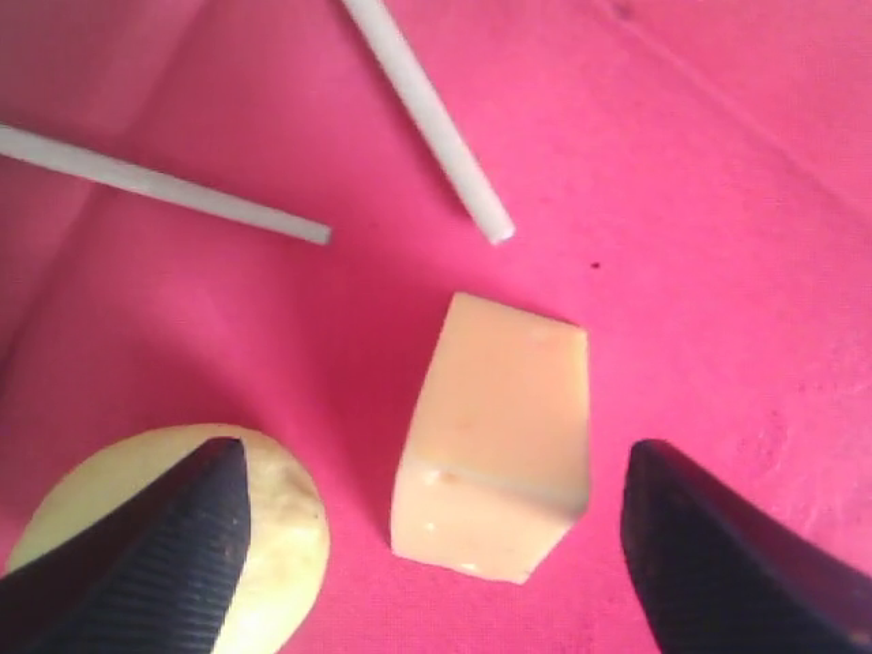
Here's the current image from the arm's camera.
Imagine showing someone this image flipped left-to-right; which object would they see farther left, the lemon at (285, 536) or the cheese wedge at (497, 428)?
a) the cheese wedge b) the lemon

a

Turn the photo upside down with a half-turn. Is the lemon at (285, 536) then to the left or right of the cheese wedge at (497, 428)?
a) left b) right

b

